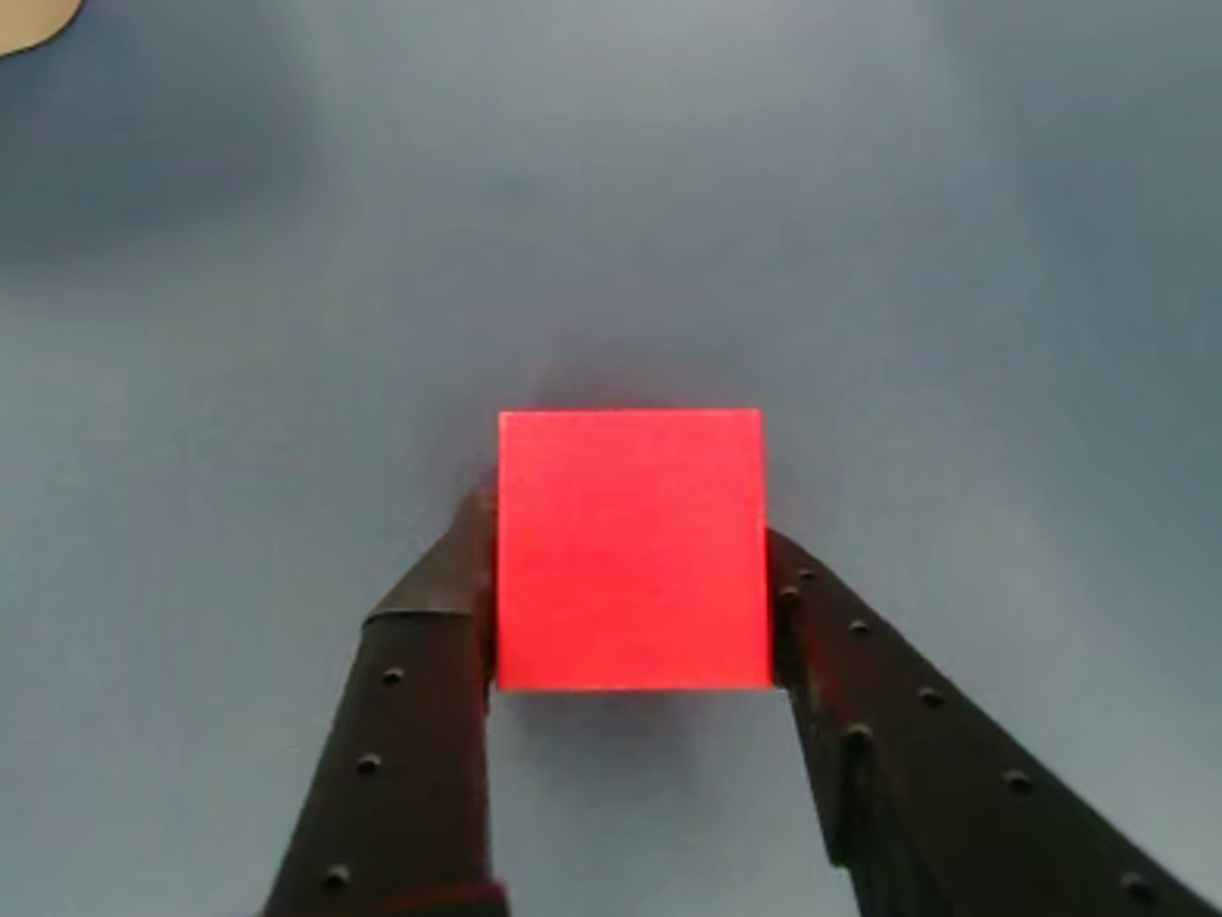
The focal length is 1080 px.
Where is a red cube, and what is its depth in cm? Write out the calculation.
Location: (631, 500)
Opposite edges: (632, 410), (632, 690)
Size in pixels = 690 - 410 = 280 px
Physical size ≈ 3.4 cm
Depth = focal length * physical size / size in pixels = 1080 * 3.4 / 280 = 13.1 cm
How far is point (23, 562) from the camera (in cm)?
16.6
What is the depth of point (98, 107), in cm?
18.4
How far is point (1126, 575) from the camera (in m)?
0.17
